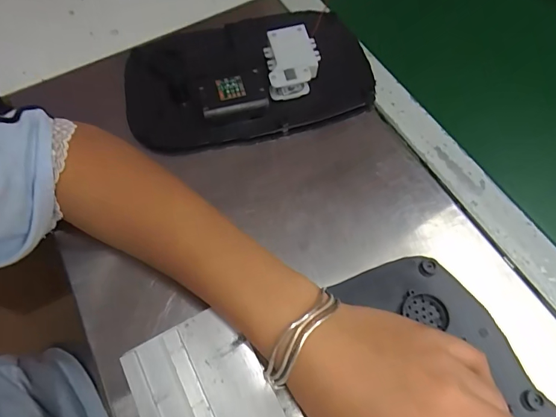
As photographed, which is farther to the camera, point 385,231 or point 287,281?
point 385,231

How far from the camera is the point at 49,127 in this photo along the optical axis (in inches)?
10.79

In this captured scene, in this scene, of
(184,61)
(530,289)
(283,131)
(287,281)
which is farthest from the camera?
(184,61)

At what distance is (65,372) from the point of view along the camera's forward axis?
1.287 feet

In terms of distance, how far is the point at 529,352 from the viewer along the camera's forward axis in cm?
27.0

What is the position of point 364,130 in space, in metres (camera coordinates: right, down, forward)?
(0.078, -0.071, 0.364)

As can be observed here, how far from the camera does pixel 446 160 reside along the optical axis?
1.137 ft

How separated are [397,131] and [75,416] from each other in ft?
1.318

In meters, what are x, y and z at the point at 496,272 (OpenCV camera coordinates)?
(0.158, 0.047, 0.299)

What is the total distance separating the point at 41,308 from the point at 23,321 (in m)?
0.053

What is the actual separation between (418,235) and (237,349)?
160 millimetres

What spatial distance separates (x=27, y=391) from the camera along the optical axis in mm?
366

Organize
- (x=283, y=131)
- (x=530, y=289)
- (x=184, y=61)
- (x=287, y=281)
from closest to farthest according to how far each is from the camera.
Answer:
(x=287, y=281), (x=530, y=289), (x=283, y=131), (x=184, y=61)

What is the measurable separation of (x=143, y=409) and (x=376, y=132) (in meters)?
0.282

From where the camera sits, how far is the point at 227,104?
34.6 centimetres

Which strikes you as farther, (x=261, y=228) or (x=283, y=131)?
(x=283, y=131)

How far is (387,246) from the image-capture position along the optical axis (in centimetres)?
30.5

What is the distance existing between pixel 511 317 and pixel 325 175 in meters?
0.167

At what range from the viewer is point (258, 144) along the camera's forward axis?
0.359 meters

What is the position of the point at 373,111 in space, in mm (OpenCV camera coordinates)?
(87, -90, 371)

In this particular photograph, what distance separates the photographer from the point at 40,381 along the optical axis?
379 mm

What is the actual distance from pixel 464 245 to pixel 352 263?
0.086 metres

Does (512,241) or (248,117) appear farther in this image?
(248,117)
